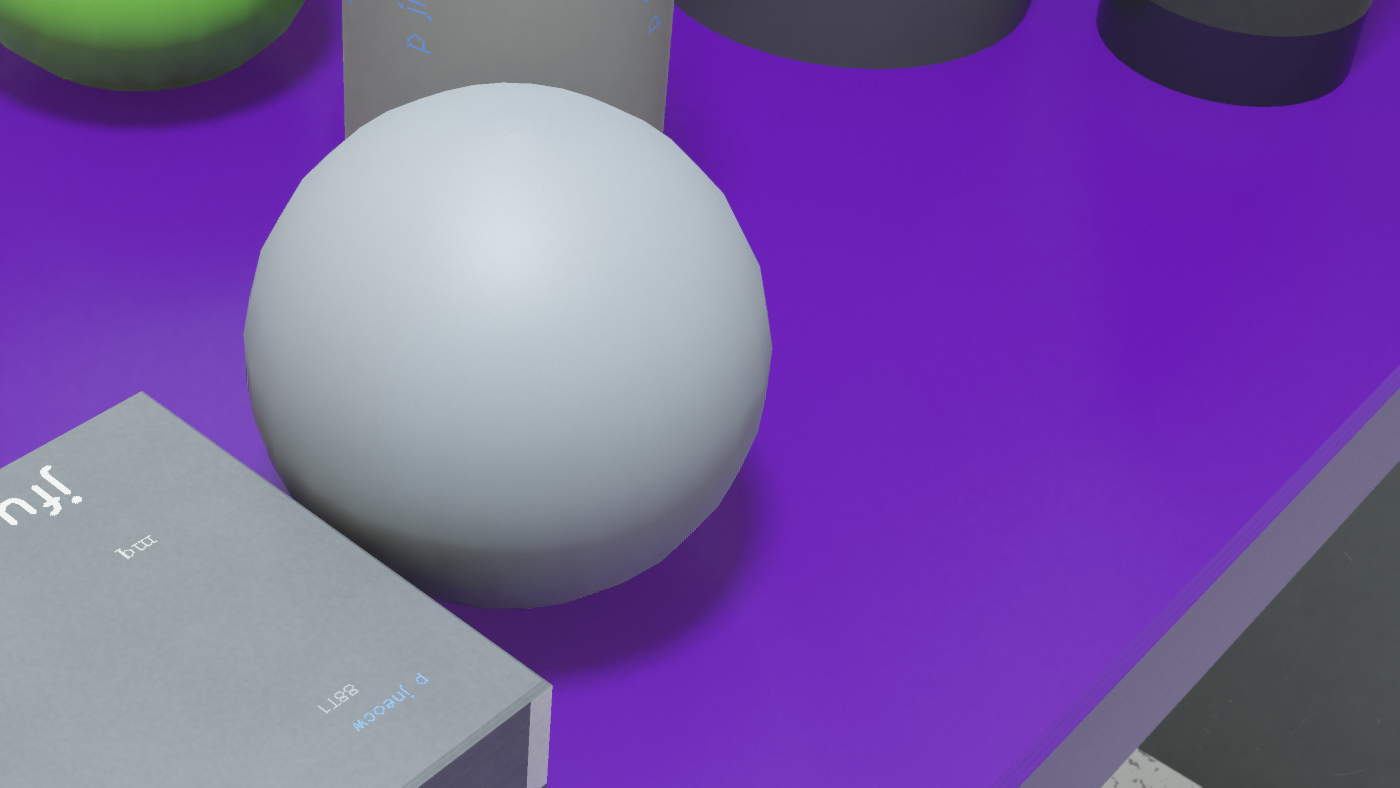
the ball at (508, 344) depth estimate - 25.0 cm
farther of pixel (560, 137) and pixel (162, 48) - pixel (162, 48)
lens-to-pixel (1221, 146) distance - 39.7 cm
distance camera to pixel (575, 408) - 25.2 cm
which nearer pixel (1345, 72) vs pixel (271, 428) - pixel (271, 428)
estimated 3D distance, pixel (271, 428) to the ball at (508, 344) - 3.6 cm
